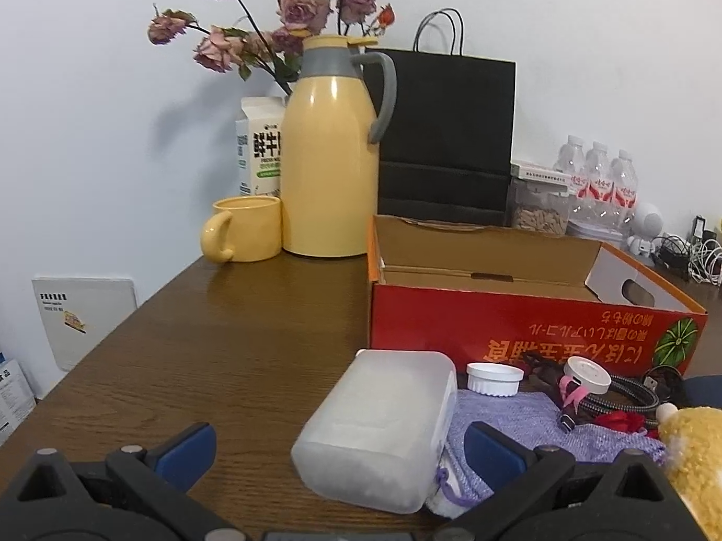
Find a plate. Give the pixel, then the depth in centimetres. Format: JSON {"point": null, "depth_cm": null}
